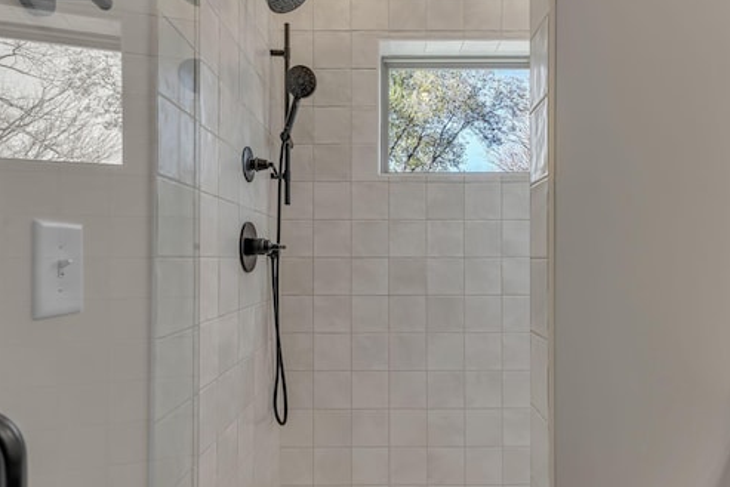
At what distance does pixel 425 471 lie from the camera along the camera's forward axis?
2.34 m

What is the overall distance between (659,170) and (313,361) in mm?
1755

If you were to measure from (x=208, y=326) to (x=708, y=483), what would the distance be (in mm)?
1117

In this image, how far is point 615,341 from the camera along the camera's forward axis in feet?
3.02

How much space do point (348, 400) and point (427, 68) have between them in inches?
62.5

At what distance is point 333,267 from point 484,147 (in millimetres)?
913

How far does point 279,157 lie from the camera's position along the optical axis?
7.61ft

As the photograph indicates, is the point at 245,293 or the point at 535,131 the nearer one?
the point at 535,131

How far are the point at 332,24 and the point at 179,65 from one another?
1.33 meters

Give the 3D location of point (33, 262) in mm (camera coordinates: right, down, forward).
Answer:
(-433, 25, 726)

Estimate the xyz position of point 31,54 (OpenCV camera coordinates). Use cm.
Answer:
(-44, -25, 73)

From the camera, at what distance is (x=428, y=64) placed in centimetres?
258

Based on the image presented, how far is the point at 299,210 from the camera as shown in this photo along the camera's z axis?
2.38m

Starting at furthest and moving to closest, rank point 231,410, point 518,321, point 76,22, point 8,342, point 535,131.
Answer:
1. point 518,321
2. point 231,410
3. point 535,131
4. point 76,22
5. point 8,342

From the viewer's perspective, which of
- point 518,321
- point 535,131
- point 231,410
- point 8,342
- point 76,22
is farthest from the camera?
point 518,321

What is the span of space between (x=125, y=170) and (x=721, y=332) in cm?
108

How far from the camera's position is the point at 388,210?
2.37 metres

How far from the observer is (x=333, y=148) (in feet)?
7.85

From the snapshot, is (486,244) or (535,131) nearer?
(535,131)

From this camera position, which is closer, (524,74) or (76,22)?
(76,22)

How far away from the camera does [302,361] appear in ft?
7.79

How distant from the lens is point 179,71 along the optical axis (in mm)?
1206

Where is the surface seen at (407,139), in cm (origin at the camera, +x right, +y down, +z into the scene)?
(21, -49, 256)
